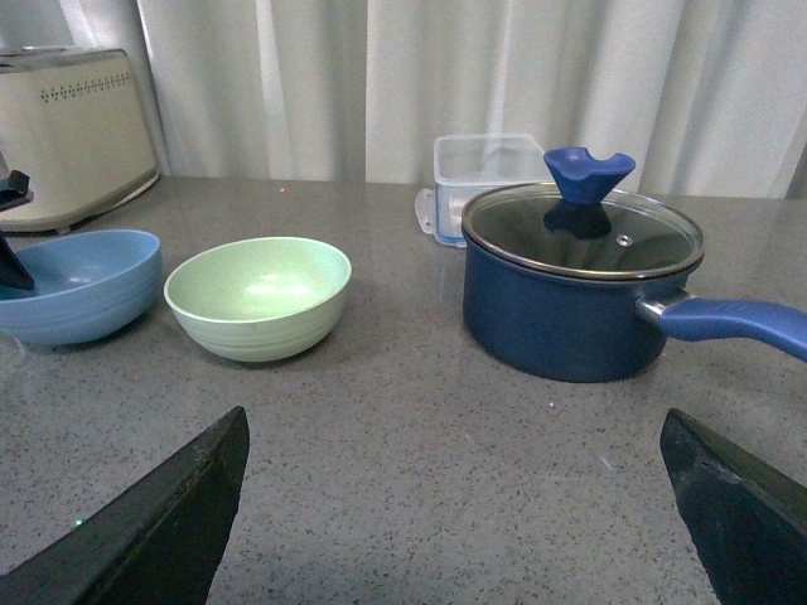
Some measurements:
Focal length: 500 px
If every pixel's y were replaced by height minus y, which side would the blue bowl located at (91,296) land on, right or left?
left

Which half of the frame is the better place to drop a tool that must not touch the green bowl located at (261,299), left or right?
right

